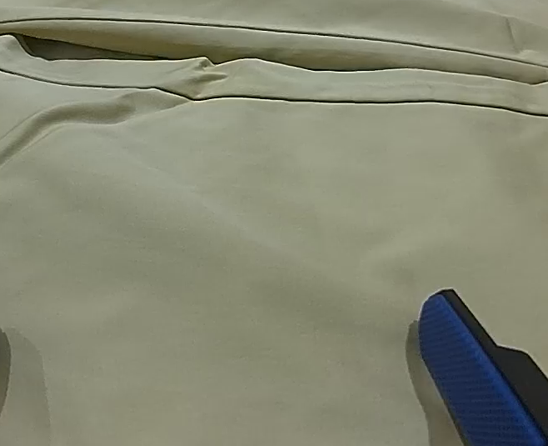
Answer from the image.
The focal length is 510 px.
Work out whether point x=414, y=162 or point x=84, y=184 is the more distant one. Point x=414, y=162.
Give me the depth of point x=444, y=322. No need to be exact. Roughly 11 centimeters.
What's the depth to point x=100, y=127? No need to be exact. Roughly 17 centimeters.
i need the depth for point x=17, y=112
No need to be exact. Roughly 17 centimeters.
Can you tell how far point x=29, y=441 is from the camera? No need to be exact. Roughly 9 centimeters.
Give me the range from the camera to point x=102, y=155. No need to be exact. Roughly 16 centimeters.
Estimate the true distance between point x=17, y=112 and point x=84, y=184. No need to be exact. Roughly 5 centimeters.
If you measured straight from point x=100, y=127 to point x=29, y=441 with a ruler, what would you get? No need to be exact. Roughly 11 centimeters.
